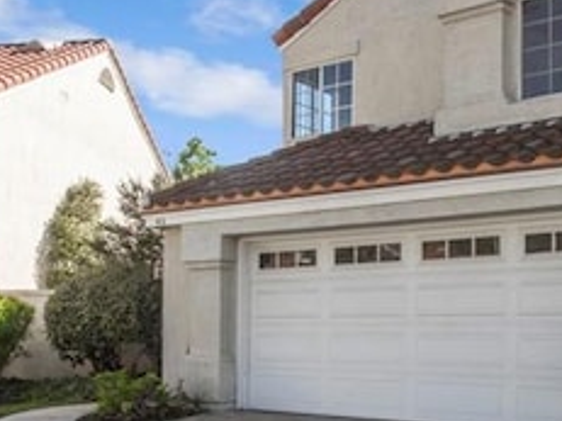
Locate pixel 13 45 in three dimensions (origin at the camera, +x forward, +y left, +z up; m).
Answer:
(23.13, 6.91, 4.22)

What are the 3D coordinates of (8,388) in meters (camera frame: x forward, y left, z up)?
(16.43, 5.21, -3.43)

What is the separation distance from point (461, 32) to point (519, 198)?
3413mm

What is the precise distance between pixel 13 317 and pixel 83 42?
30.8 feet

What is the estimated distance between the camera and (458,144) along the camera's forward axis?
11.4m

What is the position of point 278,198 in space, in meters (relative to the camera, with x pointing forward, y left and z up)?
(11.78, 0.02, 0.14)

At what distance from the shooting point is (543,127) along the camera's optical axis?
10.8 meters

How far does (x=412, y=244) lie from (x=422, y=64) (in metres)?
4.32

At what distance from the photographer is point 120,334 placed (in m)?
15.4

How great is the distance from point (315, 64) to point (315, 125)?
111cm

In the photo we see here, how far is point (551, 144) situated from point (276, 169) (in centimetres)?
482

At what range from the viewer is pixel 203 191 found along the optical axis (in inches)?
530

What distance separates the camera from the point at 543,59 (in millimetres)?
11674

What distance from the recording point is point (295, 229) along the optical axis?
470 inches

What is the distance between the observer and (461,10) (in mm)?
12142

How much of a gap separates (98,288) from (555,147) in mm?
9145

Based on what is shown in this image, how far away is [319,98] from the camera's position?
1588 cm

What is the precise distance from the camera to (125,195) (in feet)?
67.5
